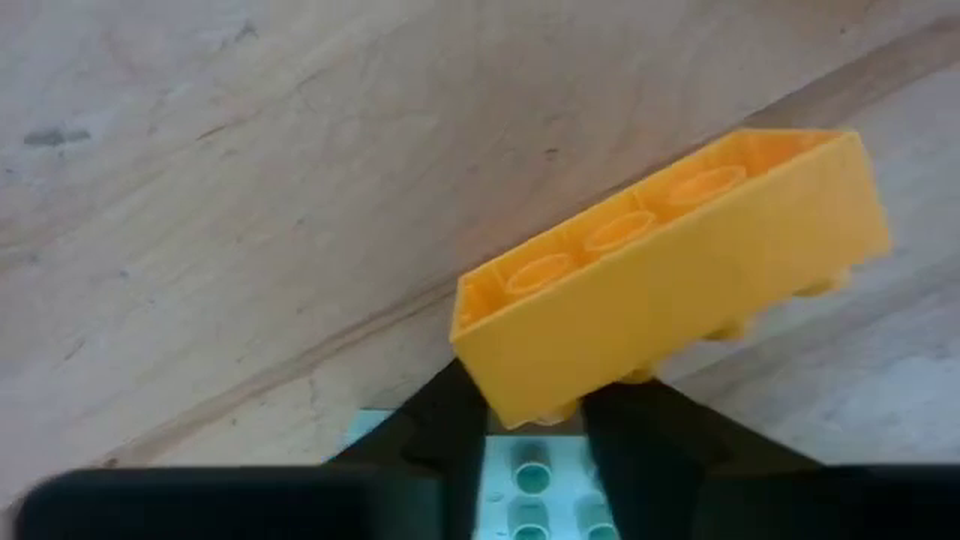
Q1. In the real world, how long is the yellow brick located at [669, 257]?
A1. The true length of the yellow brick located at [669, 257], not its pixel size, is 64 millimeters.

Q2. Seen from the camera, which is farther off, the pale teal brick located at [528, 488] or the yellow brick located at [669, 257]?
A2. Of the pale teal brick located at [528, 488] and the yellow brick located at [669, 257], the one sitting further away is the pale teal brick.

